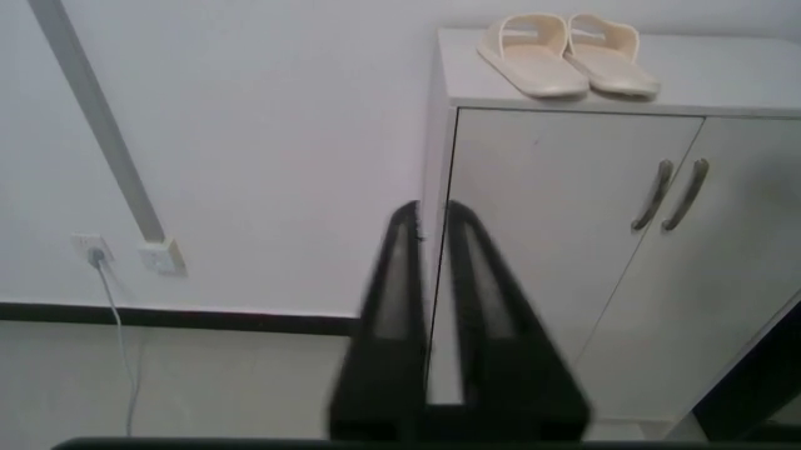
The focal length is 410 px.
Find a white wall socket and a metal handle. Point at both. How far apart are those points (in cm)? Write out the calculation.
White wall socket: at (159, 254), depth ≈ 76.4 cm
Metal handle: at (702, 164), depth ≈ 38.4 cm
Gap in the image plane ≈ 75.0 cm
Depth gap = 76.4 - 38.4 = 38.0 cm
Distance = √(gap in the image plane² + depth gap²) = √(75.0² + 38.0²) = 84.1 cm
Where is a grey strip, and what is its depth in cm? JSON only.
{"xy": [79, 85], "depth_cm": 58.1}
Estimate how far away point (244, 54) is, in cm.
56.7
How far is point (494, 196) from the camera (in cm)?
40.9
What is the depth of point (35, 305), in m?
0.884
